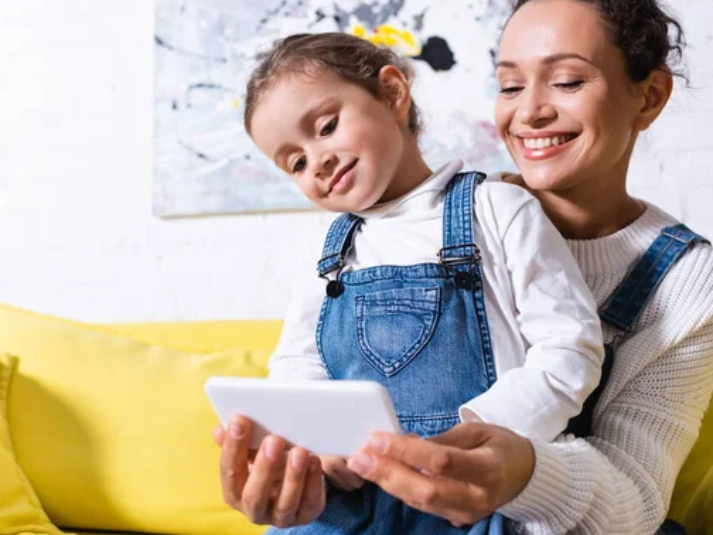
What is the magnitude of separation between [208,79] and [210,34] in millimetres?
118

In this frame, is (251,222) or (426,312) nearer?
(426,312)

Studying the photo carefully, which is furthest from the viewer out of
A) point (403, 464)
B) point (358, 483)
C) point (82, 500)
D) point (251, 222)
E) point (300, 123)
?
point (251, 222)

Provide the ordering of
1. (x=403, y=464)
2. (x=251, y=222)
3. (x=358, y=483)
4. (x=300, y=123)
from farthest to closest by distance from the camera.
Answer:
(x=251, y=222)
(x=300, y=123)
(x=358, y=483)
(x=403, y=464)

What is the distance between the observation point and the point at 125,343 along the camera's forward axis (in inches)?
75.4

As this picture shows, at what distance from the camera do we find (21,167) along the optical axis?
8.72ft

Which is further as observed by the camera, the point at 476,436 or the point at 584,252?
the point at 584,252

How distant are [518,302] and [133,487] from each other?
3.07 feet

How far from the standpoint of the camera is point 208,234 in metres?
2.50

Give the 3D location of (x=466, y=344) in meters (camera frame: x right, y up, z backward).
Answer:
(0.13, -0.09, -1.16)

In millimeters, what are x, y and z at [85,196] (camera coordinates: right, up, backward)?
(-715, 188, -2603)

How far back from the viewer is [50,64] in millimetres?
2661

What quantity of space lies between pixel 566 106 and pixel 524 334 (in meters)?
0.32

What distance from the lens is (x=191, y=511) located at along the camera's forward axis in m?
1.75

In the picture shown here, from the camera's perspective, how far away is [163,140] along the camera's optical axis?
253 centimetres

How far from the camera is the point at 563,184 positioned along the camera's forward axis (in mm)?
1288

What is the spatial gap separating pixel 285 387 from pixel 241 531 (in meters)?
0.96

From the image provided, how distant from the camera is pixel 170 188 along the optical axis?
8.25ft

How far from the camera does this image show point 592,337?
1088 mm

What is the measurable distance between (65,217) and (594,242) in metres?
1.70

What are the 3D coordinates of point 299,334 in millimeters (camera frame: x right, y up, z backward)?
(-76, -90, -1316)

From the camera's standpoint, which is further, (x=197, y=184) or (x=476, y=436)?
(x=197, y=184)

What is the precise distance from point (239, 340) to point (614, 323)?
95 cm
